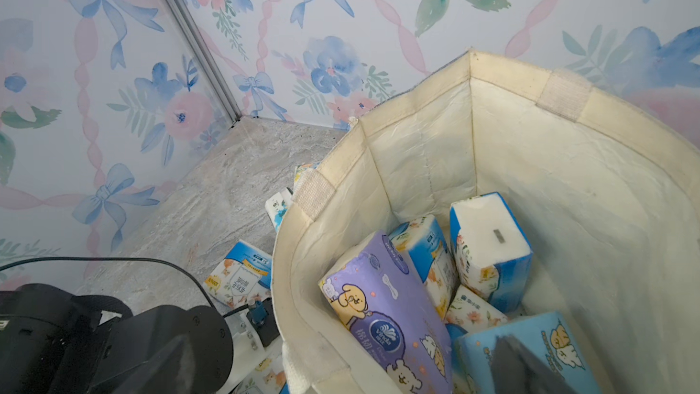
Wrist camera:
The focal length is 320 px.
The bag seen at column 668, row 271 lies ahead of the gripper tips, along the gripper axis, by 11 cm.
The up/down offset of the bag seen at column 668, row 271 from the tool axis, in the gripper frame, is 7 cm down.
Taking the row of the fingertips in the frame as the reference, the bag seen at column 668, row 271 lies above it.
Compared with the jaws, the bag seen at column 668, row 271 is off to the right.
